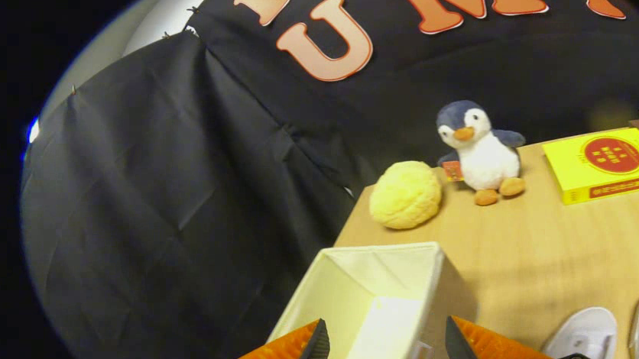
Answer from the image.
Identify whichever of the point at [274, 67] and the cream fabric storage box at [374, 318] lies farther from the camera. point at [274, 67]
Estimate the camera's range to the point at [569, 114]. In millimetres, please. 368
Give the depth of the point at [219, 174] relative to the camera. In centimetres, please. 90.6
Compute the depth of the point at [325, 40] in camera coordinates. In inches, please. 26.1
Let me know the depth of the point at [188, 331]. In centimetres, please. 63.0
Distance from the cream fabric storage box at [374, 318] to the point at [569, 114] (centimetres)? 70.3
